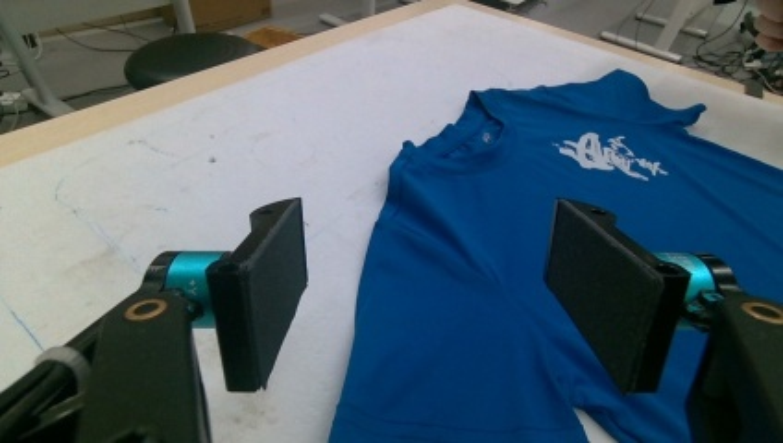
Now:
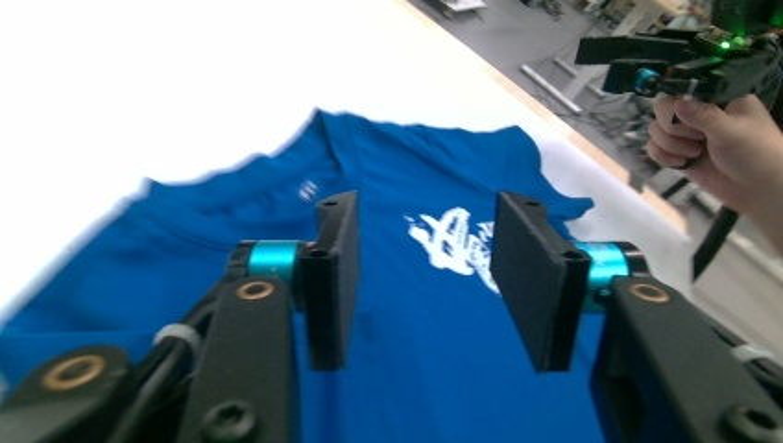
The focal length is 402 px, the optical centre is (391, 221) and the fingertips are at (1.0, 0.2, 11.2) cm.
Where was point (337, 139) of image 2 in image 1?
[489, 106]
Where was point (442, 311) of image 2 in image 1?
[599, 191]
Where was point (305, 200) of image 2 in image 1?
[488, 143]
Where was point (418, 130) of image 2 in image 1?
[541, 89]
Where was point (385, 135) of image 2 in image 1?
[520, 97]
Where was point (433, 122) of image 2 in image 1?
[550, 82]
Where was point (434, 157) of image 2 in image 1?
[560, 104]
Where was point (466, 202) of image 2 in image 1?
[593, 128]
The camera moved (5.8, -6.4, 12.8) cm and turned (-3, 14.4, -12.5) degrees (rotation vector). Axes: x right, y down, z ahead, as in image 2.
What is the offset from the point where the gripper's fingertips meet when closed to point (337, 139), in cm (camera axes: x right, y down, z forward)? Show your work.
Match in image 1: (489, 106)
Lens distortion: small
Corrected for the turn = (489, 106) rotated by (3, -14.4, 12.5) degrees = (412, 100)
Parallax in x = 412 − 337 = 75 px
Pixels from centre = 412 − 391 = 21 px
Depth = (focal length × move right − pixels from centre × move ahead) ÷ parallax = (402 × 5.8 − 21 × 12.8) ÷ 75 = (2331.6 − 268.8) ÷ 75 = 2062.8 ÷ 75 = 27.5 cm
Right of the camera = (x − centre x) × depth ÷ focal length = (337 − 391) × 27.5 ÷ 402 = -3.7 cm
Down from the camera = (y − centre y) × depth ÷ focal length = (139 − 221) × 27.5 ÷ 402 = -5.6 cm
Offset = (right, down, depth) − fingertips = (-3.7, -5.6, 27.5) − (1.0, 0.2, 11.2) = (-4.7, -5.8, 16.3) cm
Between the fingers? no
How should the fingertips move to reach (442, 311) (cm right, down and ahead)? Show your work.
Match in image 1: (599, 191)
Lens distortion: small
Corrected for the turn = (599, 191) rotated by (3, -14.4, 12.5) degrees = (488, 205)
Parallax in y = 205 − 311 = -106 px
Pixels from centre = 205 − 221 = -16 px
Depth = (focal length × move down − pixels from centre × move ahead) ÷ parallax = (402 × (-6.4) − (-16) × 12.8) ÷ (-106) = (-2572.8 − (-204.8)) ÷ (-106) = -2368 ÷ (-106) = 22.3 cm
Right of the camera = (x − centre x) × depth ÷ focal length = (442 − 391) × 22.3 ÷ 402 = 2.8 cm
Down from the camera = (y − centre y) × depth ÷ focal length = (311 − 221) × 22.3 ÷ 402 = 5.0 cm
Offset = (right, down, depth) − fingertips = (2.8, 5.0, 22.3) − (1.0, 0.2, 11.2) = (1.8, 4.8, 11.1) cm
Between the fingers? no
